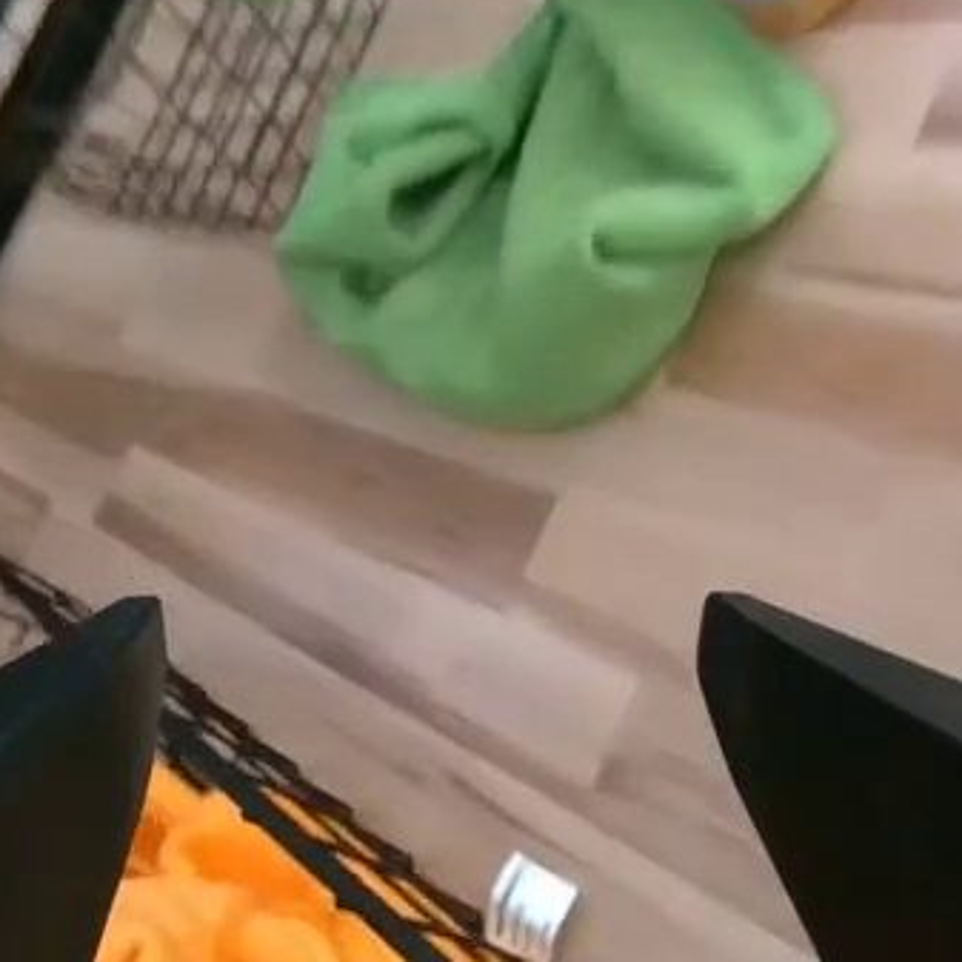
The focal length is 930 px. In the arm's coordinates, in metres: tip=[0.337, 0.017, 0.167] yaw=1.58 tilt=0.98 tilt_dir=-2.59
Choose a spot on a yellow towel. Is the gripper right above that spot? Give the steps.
Yellow towel: at (775, 7)
Where the gripper would land: (821, 781)
Error right in the picture ~ 0.037 m (measured in the arm's xy plane; from this camera angle, the point appears left of the landing spot)
Error up in the picture ~ 0.243 m
Picture right, in the arm's axes = (cos(yaw), sin(yaw)) = (cos(1.58), sin(1.58)) = (-0.009, 1.000)
Picture up, in the arm's axes = (-sin(yaw), cos(yaw)) = (-1.000, -0.009)
Move = error right * picture right + error up * picture up = 0.037 * (-0.009, 1.000) + 0.243 * (-1.000, -0.009) = (-0.243, 0.035) m
Target = tip + move = (0.337, 0.017) + (-0.243, 0.035) = (0.094, 0.052) m
Length of the move = sqrt((-0.243)**2 + 0.035**2) = 0.246 m
Lined up (within 0.02 m)? 0.246 >= 0.02, so no
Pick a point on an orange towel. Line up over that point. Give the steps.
Orange towel: at (229, 917)
Where the gripper would land: (821, 781)
Error right in the picture ~ -0.156 m
Error up in the picture ~ -0.033 m
Picture right, in the arm's axes = (cos(yaw), sin(yaw)) = (cos(1.58), sin(1.58)) = (-0.009, 1.000)
Picture up, in the arm's axes = (-sin(yaw), cos(yaw)) = (-1.000, -0.009)
Move = error right * picture right + error up * picture up = -0.156 * (-0.009, 1.000) + (-0.033) * (-1.000, -0.009) = (0.034, -0.156) m
Target = tip + move = (0.337, 0.017) + (0.034, -0.156) = (0.371, -0.139) m
Length of the move = sqrt(0.034**2 + (-0.156)**2) = 0.160 m
Lined up to begin with (within 0.02 m)? 0.160 >= 0.02, so no
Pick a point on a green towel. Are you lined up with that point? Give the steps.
Green towel: at (532, 189)
Where the gripper would land: (821, 781)
Error right in the picture ~ -0.041 m
Error up in the picture ~ 0.183 m
Picture right, in the arm's axes = (cos(yaw), sin(yaw)) = (cos(1.58), sin(1.58)) = (-0.009, 1.000)
Picture up, in the arm's axes = (-sin(yaw), cos(yaw)) = (-1.000, -0.009)
Move = error right * picture right + error up * picture up = -0.041 * (-0.009, 1.000) + 0.183 * (-1.000, -0.009) = (-0.183, -0.043) m
Target = tip + move = (0.337, 0.017) + (-0.183, -0.043) = (0.154, -0.026) m
Length of the move = sqrt((-0.183)**2 + (-0.043)**2) = 0.188 m
Lined up (within 0.02 m)? 0.188 >= 0.02, so no
